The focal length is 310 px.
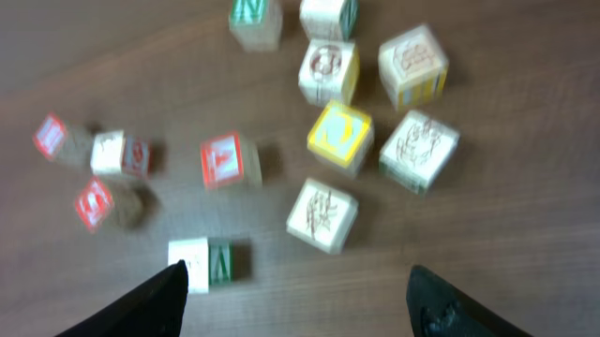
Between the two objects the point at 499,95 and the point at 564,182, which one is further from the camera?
the point at 499,95

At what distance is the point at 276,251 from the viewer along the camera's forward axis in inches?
8.15

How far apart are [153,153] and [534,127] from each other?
28.0cm

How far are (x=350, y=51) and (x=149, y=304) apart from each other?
178mm

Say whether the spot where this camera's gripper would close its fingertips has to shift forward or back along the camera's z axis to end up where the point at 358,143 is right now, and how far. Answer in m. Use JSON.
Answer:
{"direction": "forward", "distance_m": 0.083}

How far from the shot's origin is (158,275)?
8.1cm

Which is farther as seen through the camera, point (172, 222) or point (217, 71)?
point (217, 71)

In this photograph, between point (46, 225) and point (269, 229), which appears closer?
point (269, 229)

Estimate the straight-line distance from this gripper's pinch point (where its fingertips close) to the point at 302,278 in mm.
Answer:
109

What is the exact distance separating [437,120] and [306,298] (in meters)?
0.142

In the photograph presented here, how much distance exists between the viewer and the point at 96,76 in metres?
0.319

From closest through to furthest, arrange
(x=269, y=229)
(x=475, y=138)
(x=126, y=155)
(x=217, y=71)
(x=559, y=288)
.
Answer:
(x=559, y=288) → (x=475, y=138) → (x=269, y=229) → (x=126, y=155) → (x=217, y=71)

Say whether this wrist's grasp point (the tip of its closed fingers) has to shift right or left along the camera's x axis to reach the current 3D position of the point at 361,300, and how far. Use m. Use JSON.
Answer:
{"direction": "right", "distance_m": 0.039}

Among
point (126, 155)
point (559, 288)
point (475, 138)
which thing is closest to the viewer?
point (559, 288)

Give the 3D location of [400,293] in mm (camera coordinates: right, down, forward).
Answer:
(61, 74, 177)

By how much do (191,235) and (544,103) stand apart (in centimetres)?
25.0

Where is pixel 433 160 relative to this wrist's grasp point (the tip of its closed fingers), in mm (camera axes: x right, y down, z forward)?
(73, -39, 67)

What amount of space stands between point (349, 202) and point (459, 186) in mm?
70

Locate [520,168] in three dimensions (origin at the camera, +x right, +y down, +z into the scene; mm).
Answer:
(129, 1, 174)

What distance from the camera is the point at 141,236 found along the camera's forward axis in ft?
0.808

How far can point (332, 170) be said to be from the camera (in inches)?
8.23

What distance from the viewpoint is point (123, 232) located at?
0.829 ft

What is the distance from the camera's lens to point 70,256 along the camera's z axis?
0.265 meters

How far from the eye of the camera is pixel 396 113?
0.672 feet

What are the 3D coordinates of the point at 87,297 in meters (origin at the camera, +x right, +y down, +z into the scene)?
(-0.172, 0.107, 0.248)

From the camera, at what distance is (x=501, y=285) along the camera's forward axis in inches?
6.41

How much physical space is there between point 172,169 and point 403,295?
0.196 meters
